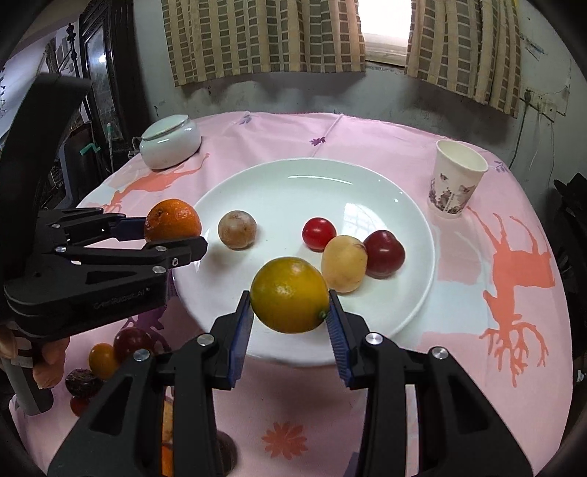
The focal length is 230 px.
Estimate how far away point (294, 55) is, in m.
0.57
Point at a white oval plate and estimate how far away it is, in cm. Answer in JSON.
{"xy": [288, 192], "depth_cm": 28.5}
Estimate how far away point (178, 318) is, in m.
0.19
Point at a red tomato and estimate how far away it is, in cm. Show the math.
Position in the image: (318, 230)
Edge pixels: (307, 245), (328, 221)
Span in pixels = √((328 - 307)² + (245 - 221)²) = 32 px
Real span ≈ 3.0 cm
Distance from the camera = focal length × real span / span in pixels = 230 × 3.0 / 32 = 21.6 cm
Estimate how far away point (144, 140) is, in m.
0.36
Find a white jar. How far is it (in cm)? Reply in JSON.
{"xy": [172, 139], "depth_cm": 36.2}
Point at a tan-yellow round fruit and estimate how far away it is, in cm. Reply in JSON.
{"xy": [290, 300], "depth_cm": 9.7}
